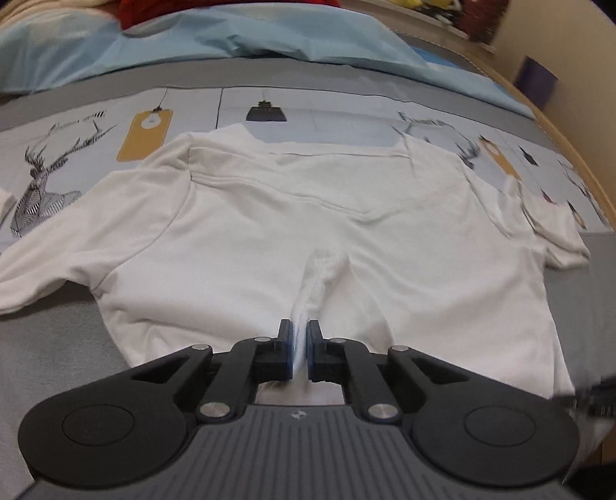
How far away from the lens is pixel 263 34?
47.7 centimetres

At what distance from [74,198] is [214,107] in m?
0.235

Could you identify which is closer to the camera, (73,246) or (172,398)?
(172,398)

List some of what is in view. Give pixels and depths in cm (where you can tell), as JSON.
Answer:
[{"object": "bed", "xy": [50, 346]}, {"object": "white T-shirt", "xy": [308, 215], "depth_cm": 27.8}]

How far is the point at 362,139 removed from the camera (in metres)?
0.373

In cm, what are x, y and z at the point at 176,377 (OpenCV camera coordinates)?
(-3.5, 3.4, 7.2)

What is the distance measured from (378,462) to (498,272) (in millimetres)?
315

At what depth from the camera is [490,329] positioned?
23.6 cm

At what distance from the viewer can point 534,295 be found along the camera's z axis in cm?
26.8

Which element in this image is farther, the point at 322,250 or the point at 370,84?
the point at 370,84

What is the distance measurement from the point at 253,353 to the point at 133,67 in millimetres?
674

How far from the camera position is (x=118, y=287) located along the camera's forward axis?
0.189 metres

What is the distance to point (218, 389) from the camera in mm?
69

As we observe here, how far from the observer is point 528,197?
0.387 metres

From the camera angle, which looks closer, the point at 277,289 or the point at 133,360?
the point at 133,360

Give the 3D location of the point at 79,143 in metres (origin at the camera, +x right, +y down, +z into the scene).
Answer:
(-0.319, -0.166, 0.297)

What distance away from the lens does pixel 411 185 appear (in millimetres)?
335

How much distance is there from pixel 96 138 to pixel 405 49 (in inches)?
28.41
